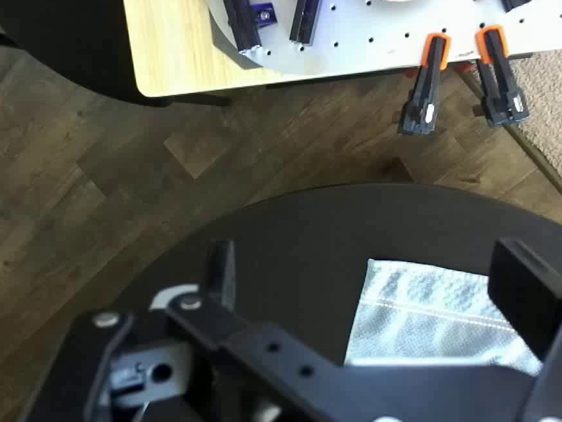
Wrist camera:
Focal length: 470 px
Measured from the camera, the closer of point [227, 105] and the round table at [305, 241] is the round table at [305, 241].
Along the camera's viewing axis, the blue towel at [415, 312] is 0.645 meters out.
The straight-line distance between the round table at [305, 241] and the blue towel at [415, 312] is 0.177 meters.
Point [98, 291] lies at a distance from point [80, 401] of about 1.783 meters.
